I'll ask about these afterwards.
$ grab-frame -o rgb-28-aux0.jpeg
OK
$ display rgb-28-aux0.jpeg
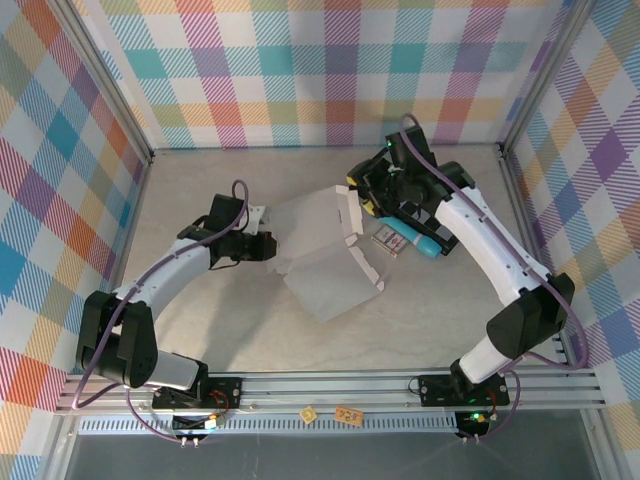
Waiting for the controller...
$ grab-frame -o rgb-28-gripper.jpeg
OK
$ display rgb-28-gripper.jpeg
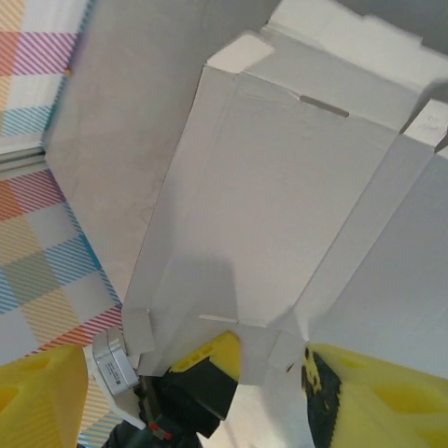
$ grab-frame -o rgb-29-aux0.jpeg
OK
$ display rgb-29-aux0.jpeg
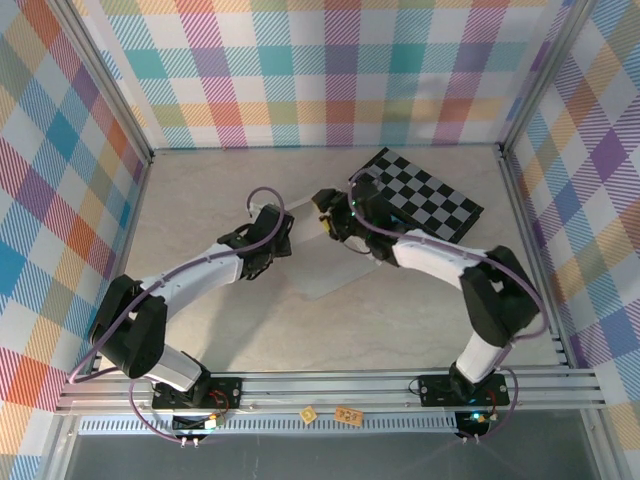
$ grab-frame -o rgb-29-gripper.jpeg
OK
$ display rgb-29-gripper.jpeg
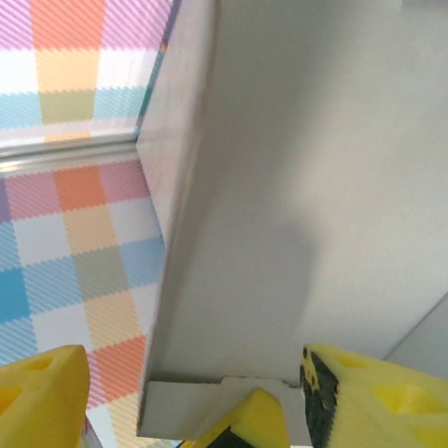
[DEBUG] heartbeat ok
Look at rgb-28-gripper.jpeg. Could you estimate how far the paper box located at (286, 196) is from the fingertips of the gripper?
20.5 centimeters
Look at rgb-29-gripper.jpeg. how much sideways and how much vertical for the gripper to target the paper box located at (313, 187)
4.1 centimeters to the right; 2.9 centimeters up
